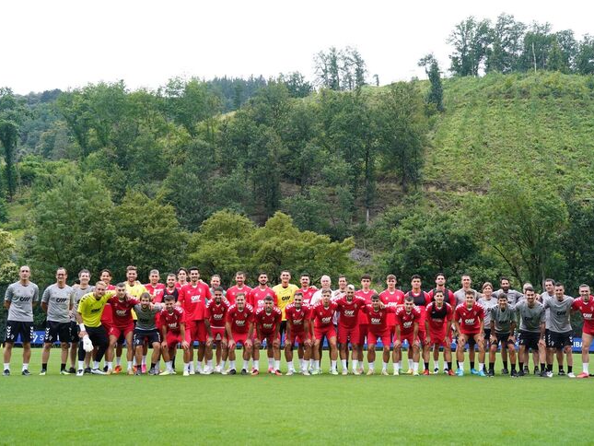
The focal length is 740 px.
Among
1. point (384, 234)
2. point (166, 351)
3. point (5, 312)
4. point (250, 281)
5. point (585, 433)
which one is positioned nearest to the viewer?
point (585, 433)

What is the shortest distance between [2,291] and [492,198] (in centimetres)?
3944

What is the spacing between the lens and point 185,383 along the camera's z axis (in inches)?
574

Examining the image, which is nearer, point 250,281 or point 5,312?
point 5,312

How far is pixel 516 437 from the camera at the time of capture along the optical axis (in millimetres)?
8237

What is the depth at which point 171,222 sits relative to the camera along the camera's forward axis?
197ft

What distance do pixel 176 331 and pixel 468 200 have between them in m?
50.8

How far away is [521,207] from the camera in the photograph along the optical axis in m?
60.9

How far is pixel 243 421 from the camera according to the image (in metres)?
9.14

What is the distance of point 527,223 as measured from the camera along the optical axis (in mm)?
60903

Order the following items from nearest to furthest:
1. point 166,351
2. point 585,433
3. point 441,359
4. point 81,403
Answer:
1. point 585,433
2. point 81,403
3. point 166,351
4. point 441,359

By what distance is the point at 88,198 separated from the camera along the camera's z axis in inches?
2625

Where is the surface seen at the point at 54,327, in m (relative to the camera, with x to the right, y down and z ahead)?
(-5.64, 2.44, 17.27)

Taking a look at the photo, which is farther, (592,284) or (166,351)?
(592,284)

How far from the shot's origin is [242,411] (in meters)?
10.1

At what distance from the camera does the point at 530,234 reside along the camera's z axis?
6112cm

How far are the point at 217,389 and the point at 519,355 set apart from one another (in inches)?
337

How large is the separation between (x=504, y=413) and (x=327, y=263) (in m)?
46.2

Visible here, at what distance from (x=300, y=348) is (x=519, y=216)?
152 ft

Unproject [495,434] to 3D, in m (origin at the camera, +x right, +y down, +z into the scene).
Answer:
(2.26, 2.41, 8.38)

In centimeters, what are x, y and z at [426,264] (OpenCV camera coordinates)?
(1009, 326, 5726)

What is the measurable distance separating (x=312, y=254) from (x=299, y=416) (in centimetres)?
4673

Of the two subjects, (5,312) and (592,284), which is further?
(592,284)
